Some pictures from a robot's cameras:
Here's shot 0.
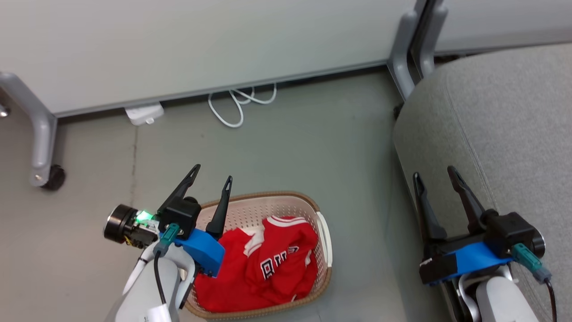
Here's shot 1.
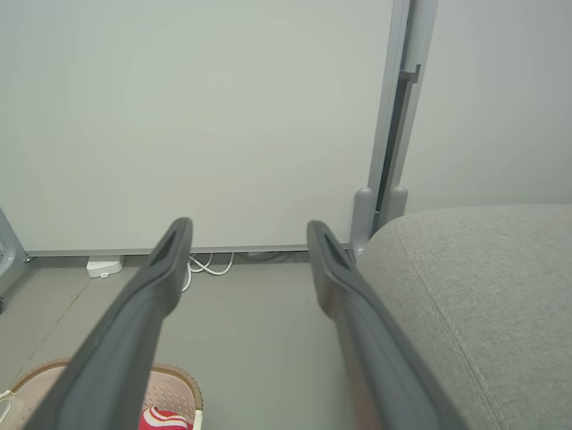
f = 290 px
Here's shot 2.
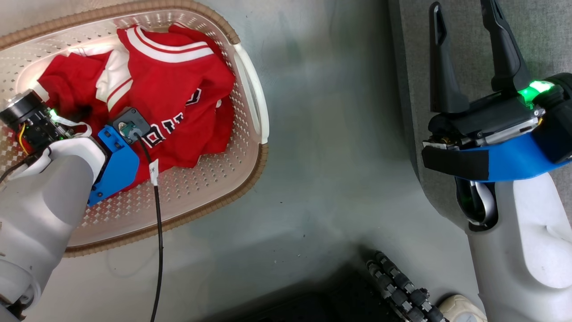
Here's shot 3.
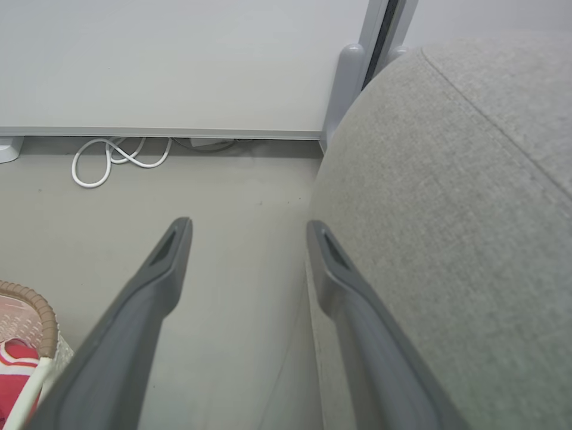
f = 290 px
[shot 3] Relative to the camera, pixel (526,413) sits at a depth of 8.6cm.
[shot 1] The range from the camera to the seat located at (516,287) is 27.7cm.
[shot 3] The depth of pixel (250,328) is 39.2cm.
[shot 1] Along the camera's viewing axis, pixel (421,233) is 37.7cm out.
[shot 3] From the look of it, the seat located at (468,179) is 12.9cm from the camera.
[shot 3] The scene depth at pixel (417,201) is 14.7cm.
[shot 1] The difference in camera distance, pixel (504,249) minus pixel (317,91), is -26.3cm.
